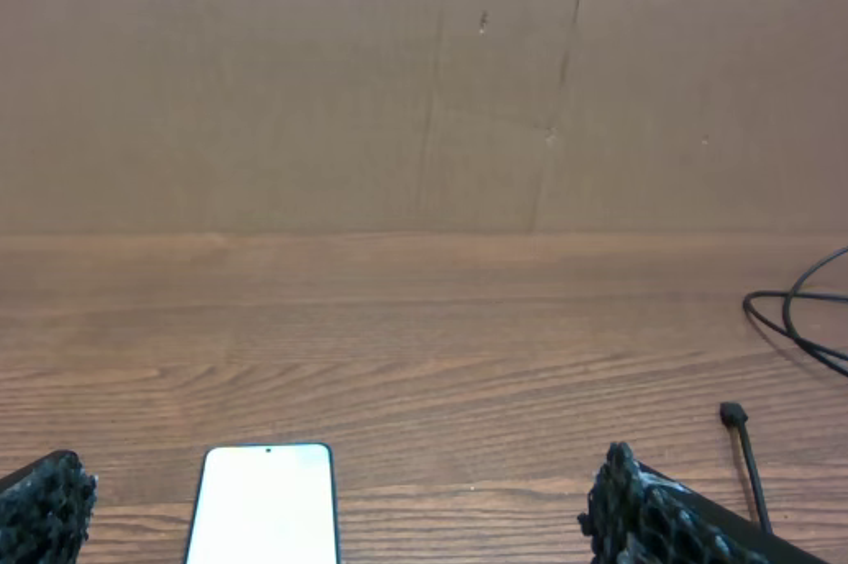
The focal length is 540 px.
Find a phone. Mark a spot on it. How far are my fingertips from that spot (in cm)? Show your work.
Where the fingertips would meet: pixel (343, 481), depth ≈ 9.5 cm
Phone: pixel (261, 545), depth ≈ 26.3 cm
Ahead = object depth - fingertip depth = 26.3 - 9.5 = 16.8 cm
Right of the fingertips ≈ -4.2 cm
Down from the fingertips ≈ 9.1 cm
Distance = √(ahead² + right² + down²) = √(16.8² + (-4.2)² + 9.1²) = 19.6 cm
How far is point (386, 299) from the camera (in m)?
0.497
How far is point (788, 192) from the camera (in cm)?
67.5
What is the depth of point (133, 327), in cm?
44.2
